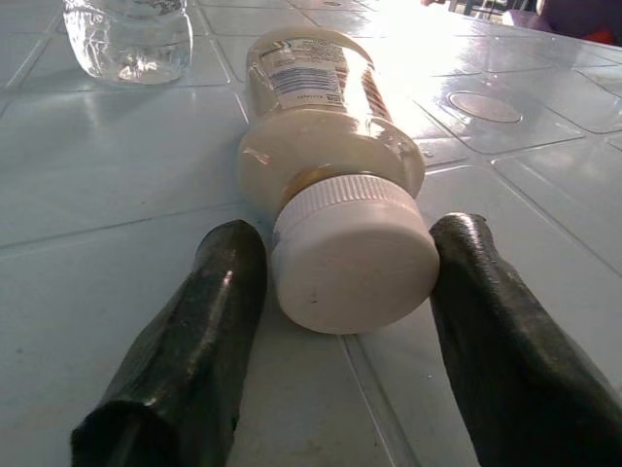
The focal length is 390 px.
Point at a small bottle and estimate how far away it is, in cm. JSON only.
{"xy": [327, 165], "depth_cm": 9.8}
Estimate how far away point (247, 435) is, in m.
0.077
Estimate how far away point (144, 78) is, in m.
0.196
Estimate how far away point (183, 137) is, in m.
0.168
